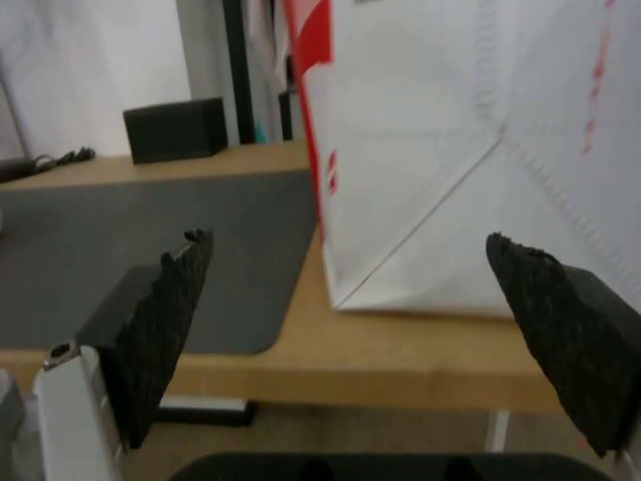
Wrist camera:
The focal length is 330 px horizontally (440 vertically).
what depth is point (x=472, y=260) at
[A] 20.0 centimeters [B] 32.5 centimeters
[A] 20.0 centimeters
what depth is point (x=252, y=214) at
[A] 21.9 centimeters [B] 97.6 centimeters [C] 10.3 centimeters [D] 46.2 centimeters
[D] 46.2 centimeters
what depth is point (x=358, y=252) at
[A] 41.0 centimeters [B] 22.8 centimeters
[B] 22.8 centimeters
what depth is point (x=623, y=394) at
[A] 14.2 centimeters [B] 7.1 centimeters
[B] 7.1 centimeters
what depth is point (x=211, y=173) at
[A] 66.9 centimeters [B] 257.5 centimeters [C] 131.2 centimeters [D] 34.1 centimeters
[A] 66.9 centimeters
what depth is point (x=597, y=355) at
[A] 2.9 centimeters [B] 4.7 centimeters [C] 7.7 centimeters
[C] 7.7 centimeters
